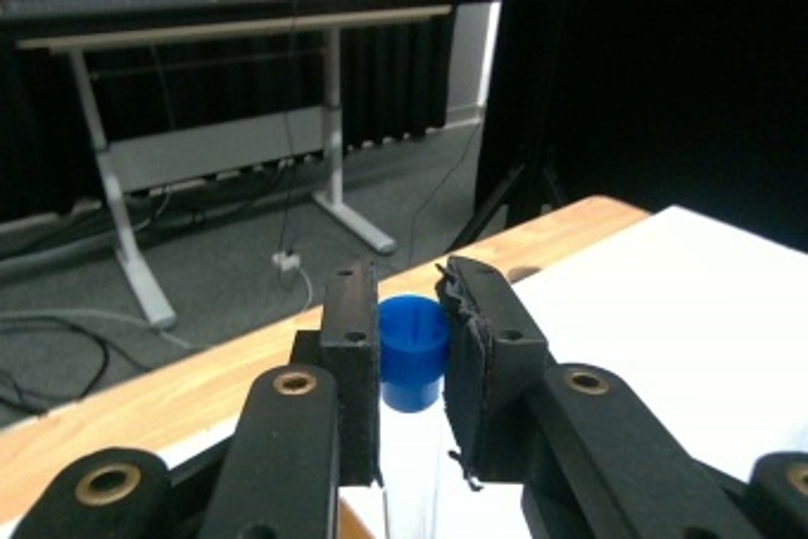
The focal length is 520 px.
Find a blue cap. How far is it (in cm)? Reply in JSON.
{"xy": [412, 314], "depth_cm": 9.2}
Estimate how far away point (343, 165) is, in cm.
236.6
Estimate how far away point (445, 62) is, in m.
2.495
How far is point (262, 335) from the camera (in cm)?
45.5
